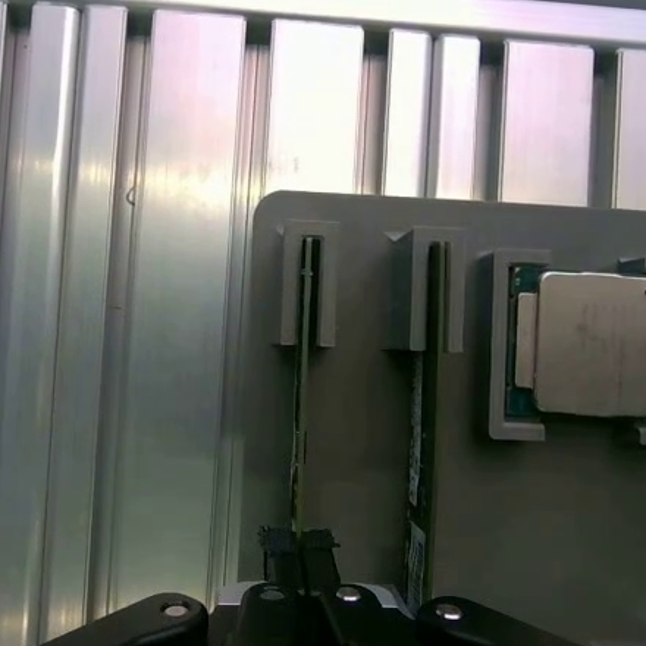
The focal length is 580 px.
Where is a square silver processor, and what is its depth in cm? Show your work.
Position in the image: (598, 319)
Endpoints: (595, 416), (598, 273)
Size in the image = √((598 - 595)² + (416 - 273)²) = 143 px
True size ≈ 4.3 cm
Distance from the camera = focal length · true size / size in the image = 580 · 4.3 / 143 = 17.4 cm
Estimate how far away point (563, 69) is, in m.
0.196
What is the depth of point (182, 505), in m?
0.188
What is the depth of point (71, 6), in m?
0.191
